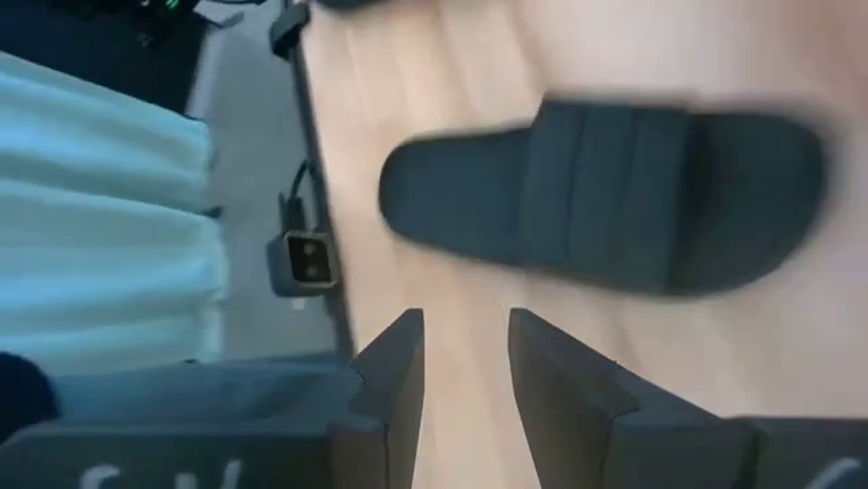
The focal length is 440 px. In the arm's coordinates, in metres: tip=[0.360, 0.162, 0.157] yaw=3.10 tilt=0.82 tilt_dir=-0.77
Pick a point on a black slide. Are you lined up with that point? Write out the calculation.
Black slide: pixel (648, 198)
Where the gripper would land, going straight down: (641, 318)
Error right in the image ≈ 0.018 m
Error up in the image ≈ 0.053 m
Image right, in the arm's axes = (cos(yaw), sin(yaw)) = (cos(3.10), sin(3.10)) = (-0.999, 0.042)
Image up, in the arm's axes = (-sin(yaw), cos(yaw)) = (-0.042, -0.999)
Move = error right × image right + error up × image up = 0.018 × (-0.999, 0.042) + 0.053 × (-0.042, -0.999) = (-0.020, -0.052) m
Goal = tip + move = (0.360, 0.162) + (-0.020, -0.052) = (0.340, 0.110) m
Distance to move = √((-0.020)² + (-0.052)²) = 0.056 m
Lined up (within 0.02 m)? 0.056 ≥ 0.02, so no
